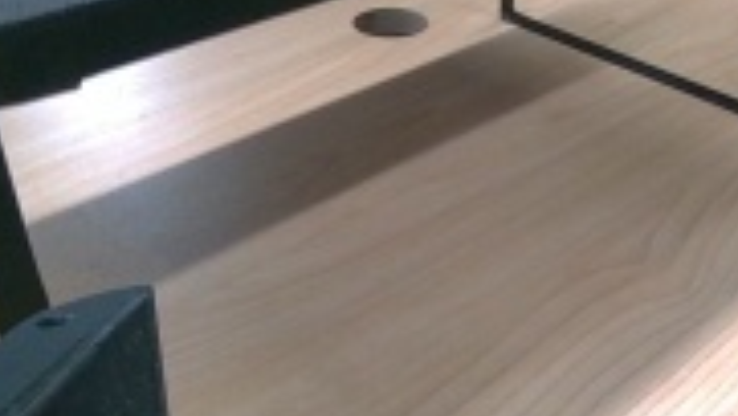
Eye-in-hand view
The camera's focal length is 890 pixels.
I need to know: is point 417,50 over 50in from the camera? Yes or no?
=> No
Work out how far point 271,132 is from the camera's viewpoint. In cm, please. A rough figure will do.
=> Approx. 57cm
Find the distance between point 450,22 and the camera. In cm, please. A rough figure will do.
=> Approx. 72cm
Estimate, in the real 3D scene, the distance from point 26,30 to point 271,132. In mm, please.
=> Approx. 363mm
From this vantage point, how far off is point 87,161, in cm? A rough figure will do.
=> Approx. 54cm
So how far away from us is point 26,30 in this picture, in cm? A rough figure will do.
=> Approx. 21cm
